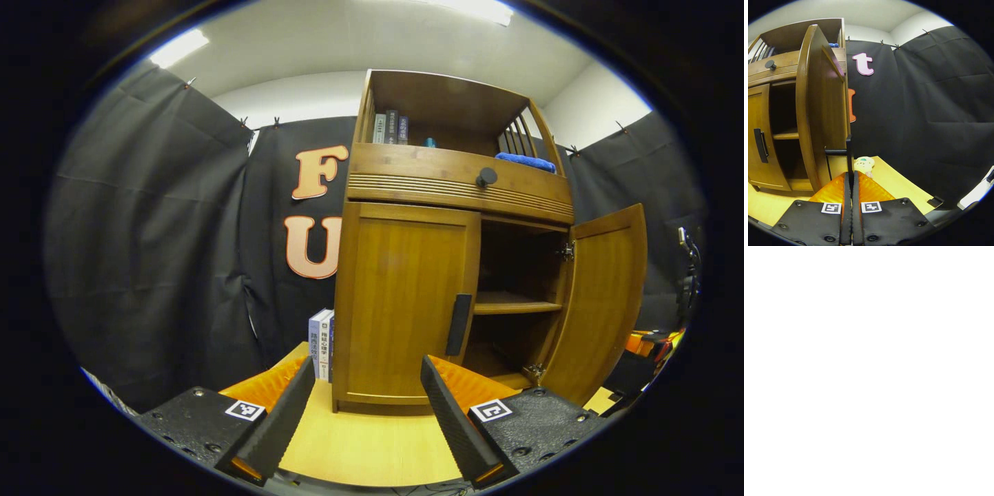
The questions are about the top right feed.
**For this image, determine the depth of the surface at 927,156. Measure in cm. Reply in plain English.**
The surface at 927,156 sits 85.7 cm from the camera.

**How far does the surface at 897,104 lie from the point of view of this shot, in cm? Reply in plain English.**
Measured from the camera, the surface at 897,104 is 108.5 cm away.

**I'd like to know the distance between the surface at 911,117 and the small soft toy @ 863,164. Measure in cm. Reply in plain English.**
The real-world distance between the surface at 911,117 and the small soft toy @ 863,164 is approximately 68.3 cm.

